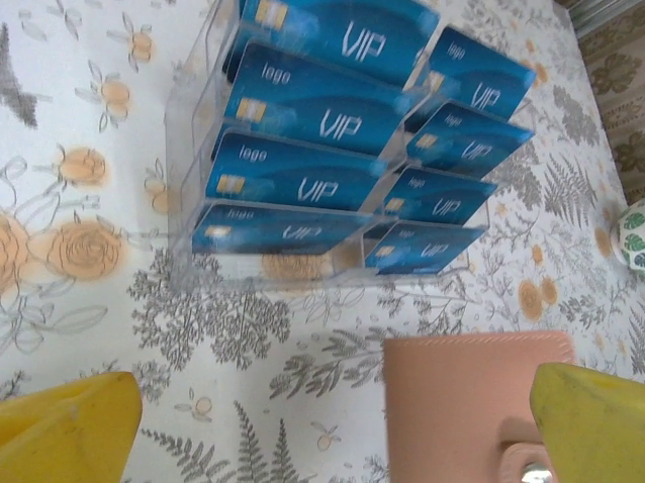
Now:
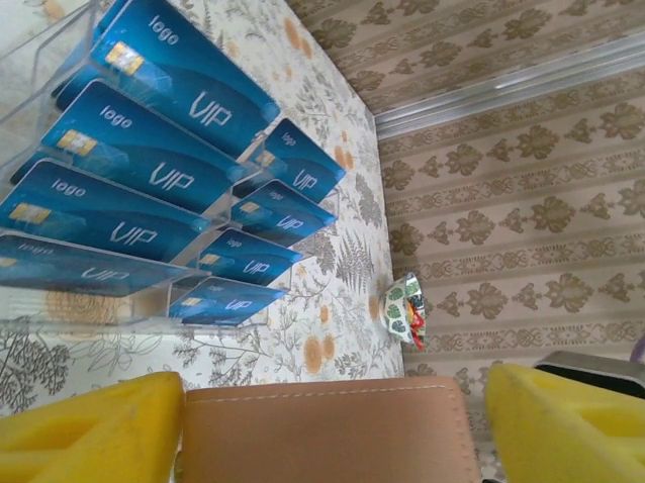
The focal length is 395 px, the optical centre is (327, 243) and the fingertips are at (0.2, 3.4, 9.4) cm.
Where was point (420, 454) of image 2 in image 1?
out of view
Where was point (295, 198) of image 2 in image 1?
[477, 119]
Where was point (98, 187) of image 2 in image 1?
[276, 147]
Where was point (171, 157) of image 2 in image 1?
[334, 102]
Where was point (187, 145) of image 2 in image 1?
[347, 85]
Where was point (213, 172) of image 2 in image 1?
[379, 108]
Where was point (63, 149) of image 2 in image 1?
[241, 118]
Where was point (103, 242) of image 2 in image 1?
[293, 201]
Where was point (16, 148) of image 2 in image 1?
[207, 127]
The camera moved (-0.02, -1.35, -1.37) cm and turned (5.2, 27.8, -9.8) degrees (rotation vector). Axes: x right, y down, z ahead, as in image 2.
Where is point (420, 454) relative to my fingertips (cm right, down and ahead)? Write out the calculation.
Same point in image 1: out of view, so can't triangulate
Depth by eye ~ 8.8 cm
Right of the camera = (x - centre x) * depth / focal length = (420 - 327) * 8.8 / 395 = 2.1 cm
Down from the camera = (y - centre y) * depth / focal length = (454 - 243) * 8.8 / 395 = 4.7 cm
From the fingertips = (right, down, depth) - fingertips = (2.1, 4.7, 8.8) - (0.2, 3.4, 9.4) = (1.9, 1.3, -0.6) cm
Is that point where the fingertips would close? maybe
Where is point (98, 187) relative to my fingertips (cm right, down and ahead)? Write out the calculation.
Same point in image 1: (276, 147)
Lens distortion: small
Without the rotation = (276, 147) rotated by (-5.2, -27.8, 9.8) degrees = (73, 143)
Shift in y = 143 - 187 = -44 px
Pixels from centre = 143 - 243 = -100 px
Depth = (focal length * move down - pixels from centre * move ahead) / shift = (395 * (-1.35) - (-100) * (-1.37)) / (-44) = (-533.25 - 137) / (-44) = -670.25 / (-44) = 15.2 cm
Right of the camera = (x - centre x) * depth / focal length = (98 - 327) * 15.2 / 395 = -8.8 cm
Down from the camera = (y - centre y) * depth / focal length = (187 - 243) * 15.2 / 395 = -2.2 cm
From the fingertips = (right, down, depth) - fingertips = (-8.8, -2.2, 15.2) - (0.2, 3.4, 9.4) = (-9.0, -5.6, 5.8) cm
Is that point where the fingertips would close? no
